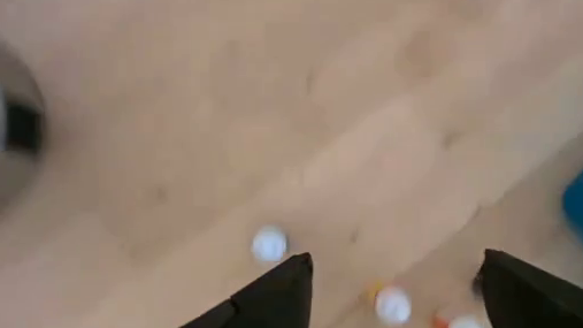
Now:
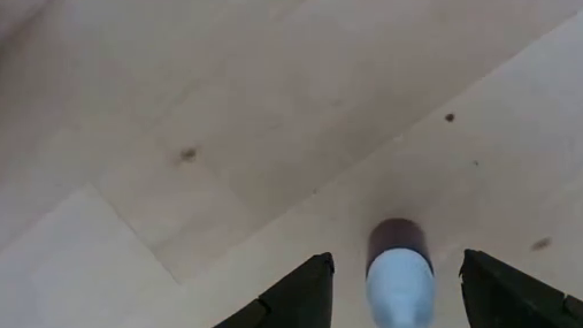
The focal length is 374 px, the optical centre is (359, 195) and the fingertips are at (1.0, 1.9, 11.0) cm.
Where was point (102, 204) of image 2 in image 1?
[98, 225]
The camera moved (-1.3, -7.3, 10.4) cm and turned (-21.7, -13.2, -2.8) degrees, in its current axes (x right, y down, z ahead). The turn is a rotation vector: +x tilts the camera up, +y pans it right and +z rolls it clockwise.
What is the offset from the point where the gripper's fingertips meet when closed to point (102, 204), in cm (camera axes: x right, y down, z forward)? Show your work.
Same point in image 1: (98, 225)
Lens distortion: small
With the camera's turn undone = (98, 225) rotated by (21.7, 13.2, 2.8) degrees = (204, 74)
Parallax in y = 74 - 204 = -130 px
Pixels from centre = 74 - 195 = -121 px
Depth = (focal length × move down - pixels from centre × move ahead) / parallax = (374 × (-7.3) - (-121) × 10.4) / (-130) = (-2730.2 - (-1258.4)) / (-130) = -1471.8 / (-130) = 11.3 cm
Right of the camera = (x - centre x) × depth / focal length = (102 - 359) × 11.3 / 374 = -7.8 cm
Down from the camera = (y - centre y) × depth / focal length = (204 - 195) × 11.3 / 374 = 0.3 cm
From the fingertips = (right, down, depth) - fingertips = (-7.8, 0.3, 11.3) - (1.0, 1.9, 11.0) = (-8.8, -1.6, 0.3) cm
Between the fingers? no
